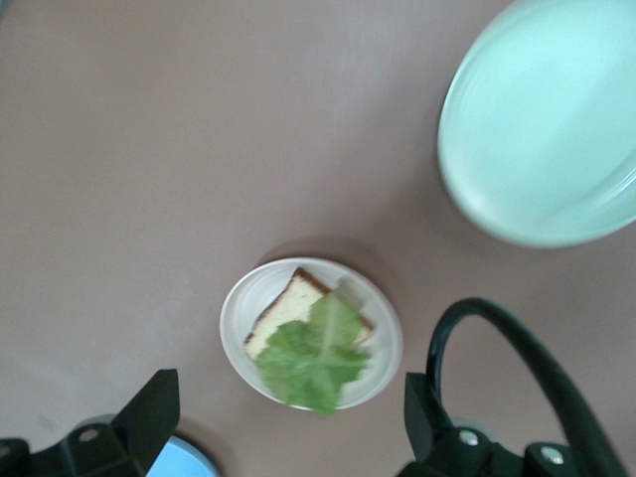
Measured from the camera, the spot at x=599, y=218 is 0.33 m away.
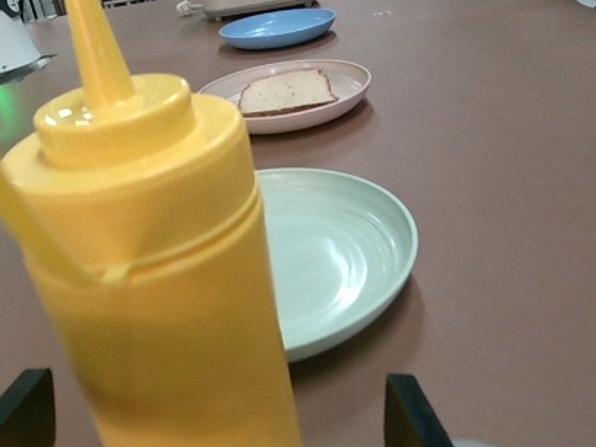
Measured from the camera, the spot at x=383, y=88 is 0.64 m away.
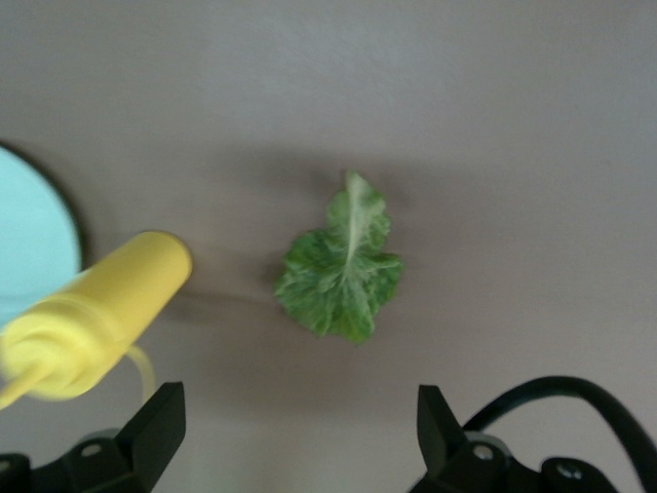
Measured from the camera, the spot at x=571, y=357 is 0.43 m away.
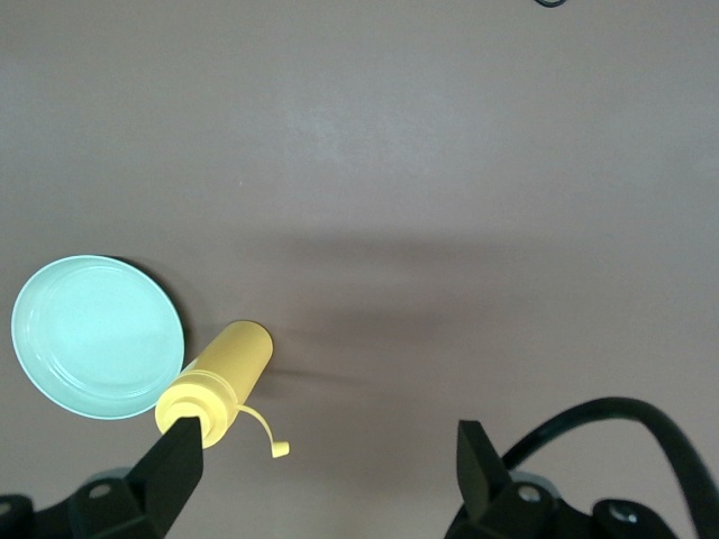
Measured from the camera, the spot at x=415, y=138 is 0.46 m away.
